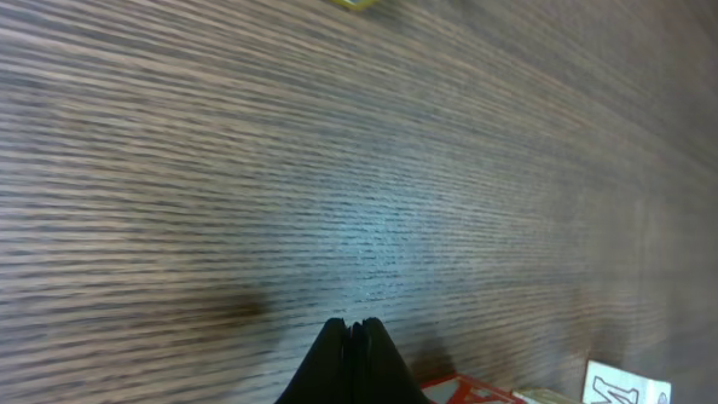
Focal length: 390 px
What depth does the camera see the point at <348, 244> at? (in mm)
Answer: 119 millimetres
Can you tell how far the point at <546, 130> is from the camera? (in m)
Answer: 0.186 metres
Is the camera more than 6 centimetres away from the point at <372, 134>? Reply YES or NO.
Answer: YES
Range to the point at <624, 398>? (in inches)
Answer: 7.9 inches
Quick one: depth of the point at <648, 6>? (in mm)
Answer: 267 millimetres
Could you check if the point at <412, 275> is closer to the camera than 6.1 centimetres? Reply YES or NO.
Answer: NO
